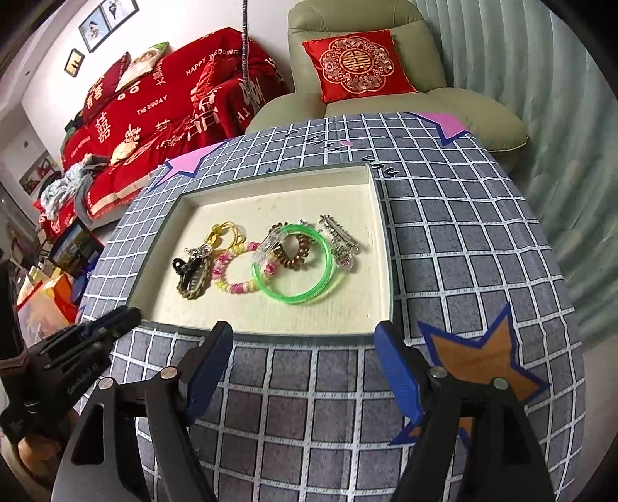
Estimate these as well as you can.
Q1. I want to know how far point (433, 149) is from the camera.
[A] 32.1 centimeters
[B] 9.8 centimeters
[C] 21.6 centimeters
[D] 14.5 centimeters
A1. A

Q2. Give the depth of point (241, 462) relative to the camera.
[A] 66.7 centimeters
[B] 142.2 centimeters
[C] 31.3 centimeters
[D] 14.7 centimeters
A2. D

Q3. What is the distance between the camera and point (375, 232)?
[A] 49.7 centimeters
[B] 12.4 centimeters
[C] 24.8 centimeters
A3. C

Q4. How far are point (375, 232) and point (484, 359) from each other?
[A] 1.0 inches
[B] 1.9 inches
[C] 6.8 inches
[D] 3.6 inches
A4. C

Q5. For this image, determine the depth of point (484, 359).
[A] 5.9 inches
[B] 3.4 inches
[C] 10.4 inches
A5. A

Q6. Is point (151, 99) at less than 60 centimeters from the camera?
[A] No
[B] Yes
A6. A

